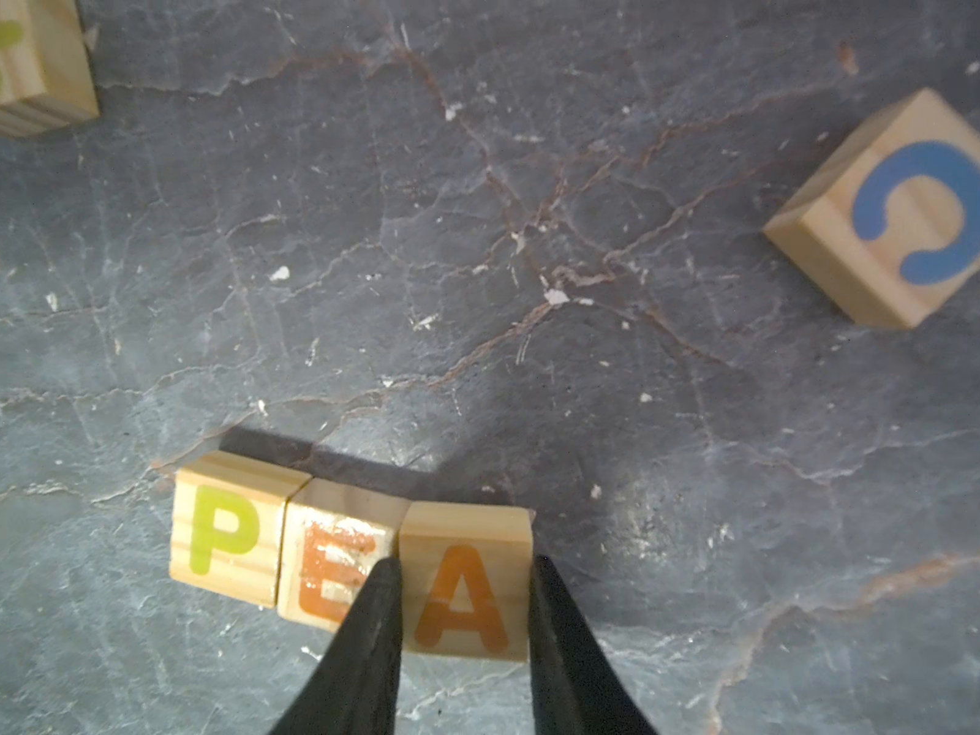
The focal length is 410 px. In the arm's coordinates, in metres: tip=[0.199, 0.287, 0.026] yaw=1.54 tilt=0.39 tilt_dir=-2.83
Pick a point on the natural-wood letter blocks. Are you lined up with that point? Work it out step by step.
Natural-wood letter blocks: at (328, 574)
Going straight down, the gripper lands at: (470, 590)
Gap right in the image ≈ -0.036 m
Gap up in the image ≈ -0.001 m
Image right, in the arm's axes = (cos(yaw), sin(yaw)) = (cos(1.54), sin(1.54)) = (0.031, 1.000)
Image up, in the arm's axes = (-sin(yaw), cos(yaw)) = (-1.000, 0.031)
Move = gap right · image right + gap up · image up = -0.036 · (0.031, 1.000) + (-0.001) · (-1.000, 0.031) = (0.000, -0.036) m
Goal = tip + move = (0.199, 0.287) + (0.000, -0.036) = (0.199, 0.251) m
Distance to move = √(0.000² + (-0.036)²) = 0.036 m
Lined up (within 0.02 m)? 0.036 ≥ 0.02, so no
